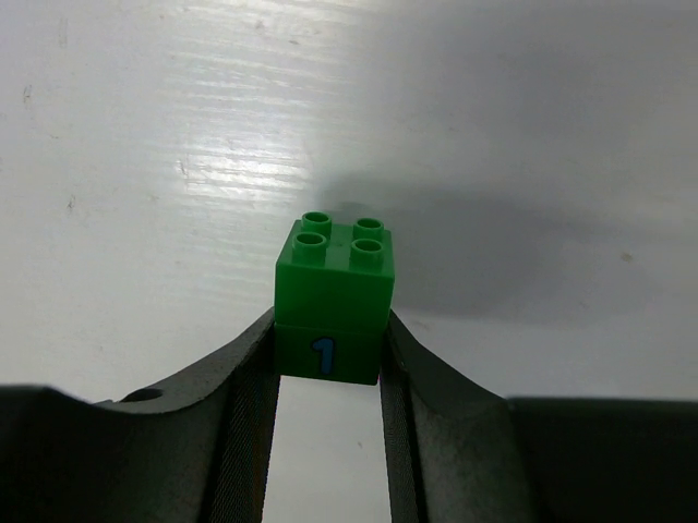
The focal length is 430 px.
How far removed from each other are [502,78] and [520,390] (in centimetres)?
12.4

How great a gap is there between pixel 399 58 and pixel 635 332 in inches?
5.23

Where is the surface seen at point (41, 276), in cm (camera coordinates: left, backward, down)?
(12.9, -17.8, 0.5)

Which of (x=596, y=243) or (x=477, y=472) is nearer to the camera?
(x=477, y=472)

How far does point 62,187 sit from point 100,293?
4.6 cm

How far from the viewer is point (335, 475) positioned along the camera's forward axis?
0.718 ft

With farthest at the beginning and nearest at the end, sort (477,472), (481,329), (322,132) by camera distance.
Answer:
(481,329) > (322,132) > (477,472)

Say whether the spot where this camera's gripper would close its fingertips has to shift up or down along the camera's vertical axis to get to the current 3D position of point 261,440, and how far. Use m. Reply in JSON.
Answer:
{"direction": "down", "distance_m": 0.028}

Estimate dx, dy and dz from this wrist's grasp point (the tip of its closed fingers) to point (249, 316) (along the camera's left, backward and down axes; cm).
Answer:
(3.5, -2.7, 0.4)

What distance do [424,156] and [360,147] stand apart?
0.069 ft

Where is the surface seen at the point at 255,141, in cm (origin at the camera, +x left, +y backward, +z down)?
(3.1, -14.2, -4.1)

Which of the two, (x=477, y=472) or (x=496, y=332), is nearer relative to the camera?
(x=477, y=472)

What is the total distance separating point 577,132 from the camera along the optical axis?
13.0 cm

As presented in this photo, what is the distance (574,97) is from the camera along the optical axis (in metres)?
0.126

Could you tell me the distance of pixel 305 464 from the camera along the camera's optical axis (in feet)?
0.712

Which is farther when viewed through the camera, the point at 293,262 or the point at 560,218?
the point at 560,218

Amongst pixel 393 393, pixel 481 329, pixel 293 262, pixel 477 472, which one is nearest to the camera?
pixel 477 472

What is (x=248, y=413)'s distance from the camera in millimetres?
98

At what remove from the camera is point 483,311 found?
0.163 m

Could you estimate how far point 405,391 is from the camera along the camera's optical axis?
0.083m

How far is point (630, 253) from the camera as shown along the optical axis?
0.146 metres

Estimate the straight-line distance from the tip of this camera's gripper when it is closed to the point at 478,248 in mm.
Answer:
57

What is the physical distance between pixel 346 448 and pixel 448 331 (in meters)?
0.085

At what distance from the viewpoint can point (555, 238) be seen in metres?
0.147

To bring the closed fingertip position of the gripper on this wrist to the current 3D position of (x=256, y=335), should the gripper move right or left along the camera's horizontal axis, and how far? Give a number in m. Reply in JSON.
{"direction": "left", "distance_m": 0.019}

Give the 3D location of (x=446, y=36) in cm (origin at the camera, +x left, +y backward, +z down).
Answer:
(-2.9, -12.2, -6.6)

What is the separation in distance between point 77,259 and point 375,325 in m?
0.130
